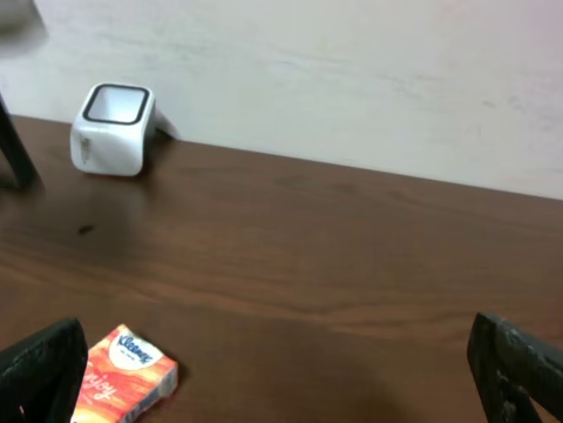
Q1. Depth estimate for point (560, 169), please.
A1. 58.0 cm

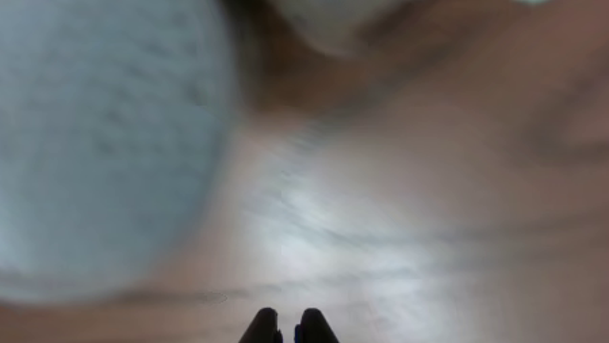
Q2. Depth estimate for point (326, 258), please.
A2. 17.1 cm

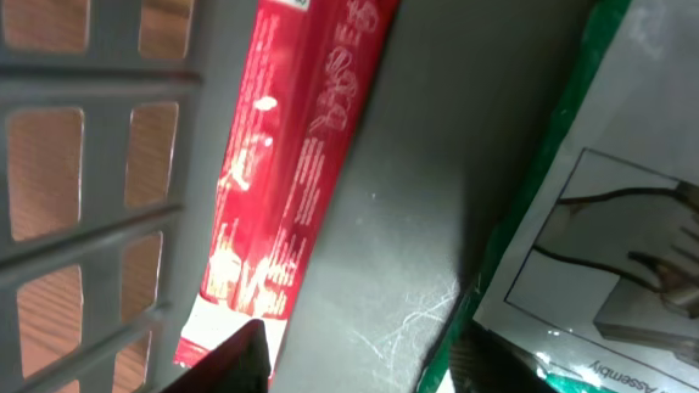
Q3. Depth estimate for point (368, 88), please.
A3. 9.8 cm

